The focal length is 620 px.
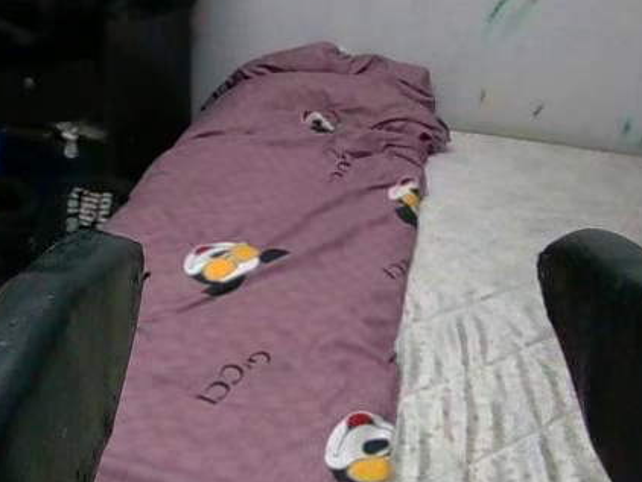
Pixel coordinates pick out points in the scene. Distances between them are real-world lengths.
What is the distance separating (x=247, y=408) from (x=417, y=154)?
67.1cm

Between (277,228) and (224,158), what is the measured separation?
21.9 centimetres

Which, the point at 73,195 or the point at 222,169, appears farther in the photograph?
the point at 73,195

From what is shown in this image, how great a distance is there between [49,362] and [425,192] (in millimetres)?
1010

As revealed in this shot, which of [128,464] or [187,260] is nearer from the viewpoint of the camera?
[128,464]

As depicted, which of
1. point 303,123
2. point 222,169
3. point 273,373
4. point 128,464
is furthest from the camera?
point 303,123

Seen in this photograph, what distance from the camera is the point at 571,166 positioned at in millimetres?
1211

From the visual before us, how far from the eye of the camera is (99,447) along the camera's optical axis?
85 mm

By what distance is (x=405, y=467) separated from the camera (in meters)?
0.567

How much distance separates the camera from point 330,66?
1273 millimetres

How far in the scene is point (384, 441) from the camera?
0.574 m

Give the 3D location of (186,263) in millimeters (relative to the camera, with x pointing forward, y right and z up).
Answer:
(791, -172, -29)

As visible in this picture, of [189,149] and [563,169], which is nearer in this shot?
[189,149]

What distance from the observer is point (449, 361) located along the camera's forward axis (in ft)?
2.281

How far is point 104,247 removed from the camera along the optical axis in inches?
3.54

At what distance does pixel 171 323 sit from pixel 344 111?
0.631 m

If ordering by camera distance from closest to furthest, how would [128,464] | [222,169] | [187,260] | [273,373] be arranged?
[128,464], [273,373], [187,260], [222,169]

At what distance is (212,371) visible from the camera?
624 millimetres

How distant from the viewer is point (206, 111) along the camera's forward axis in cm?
119.3

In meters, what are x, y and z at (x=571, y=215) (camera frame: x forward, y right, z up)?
(1.025, 0.411, 0.044)

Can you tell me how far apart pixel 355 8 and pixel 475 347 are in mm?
833

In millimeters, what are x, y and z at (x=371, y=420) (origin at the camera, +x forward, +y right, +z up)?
(589, 48, -167)

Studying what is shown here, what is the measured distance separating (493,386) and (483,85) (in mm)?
814
